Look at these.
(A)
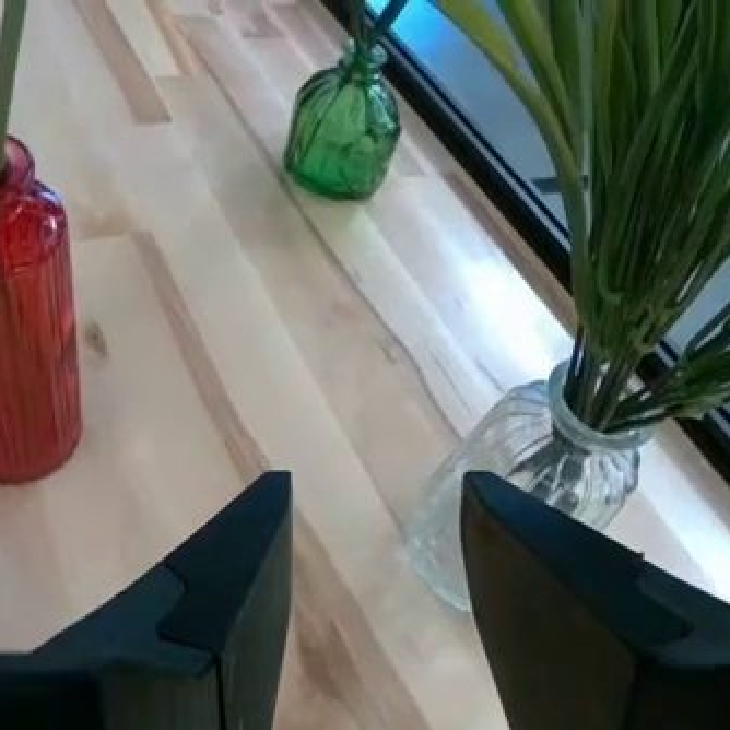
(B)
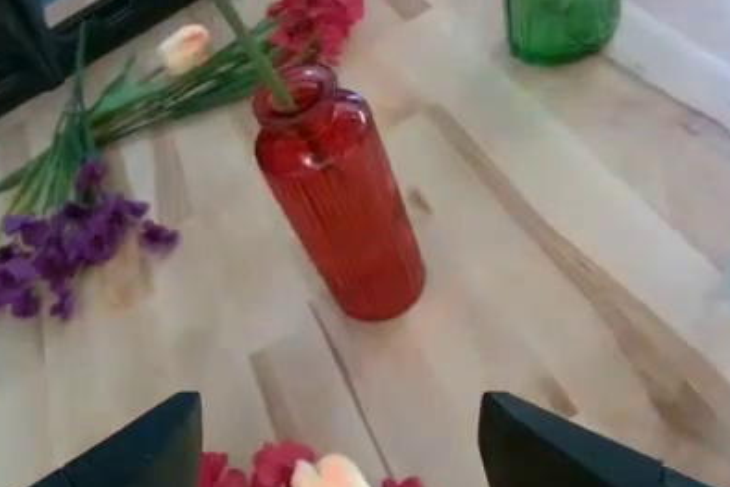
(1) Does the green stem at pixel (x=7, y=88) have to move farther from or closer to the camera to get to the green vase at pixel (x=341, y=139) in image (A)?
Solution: Farther.
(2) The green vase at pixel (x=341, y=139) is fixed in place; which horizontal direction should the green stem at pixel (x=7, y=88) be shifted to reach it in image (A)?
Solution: Right.
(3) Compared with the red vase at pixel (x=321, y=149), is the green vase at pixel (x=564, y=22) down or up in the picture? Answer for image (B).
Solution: Up.
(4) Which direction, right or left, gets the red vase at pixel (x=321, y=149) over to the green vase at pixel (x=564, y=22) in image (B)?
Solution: Right.
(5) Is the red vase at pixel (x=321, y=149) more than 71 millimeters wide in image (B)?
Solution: No.
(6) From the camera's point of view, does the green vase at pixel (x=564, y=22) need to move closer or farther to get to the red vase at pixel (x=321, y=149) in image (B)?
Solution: Closer.
